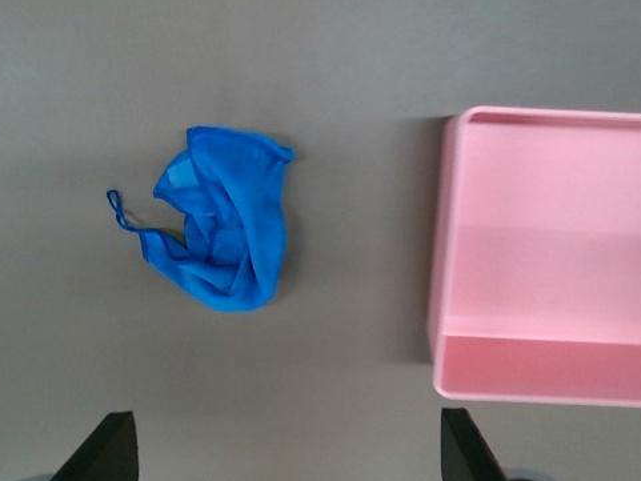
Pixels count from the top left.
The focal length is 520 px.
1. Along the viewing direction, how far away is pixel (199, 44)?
approximately 465 mm
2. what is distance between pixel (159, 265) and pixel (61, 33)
approximately 232 mm
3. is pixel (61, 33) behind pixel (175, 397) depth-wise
no
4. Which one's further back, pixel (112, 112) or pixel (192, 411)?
pixel (192, 411)
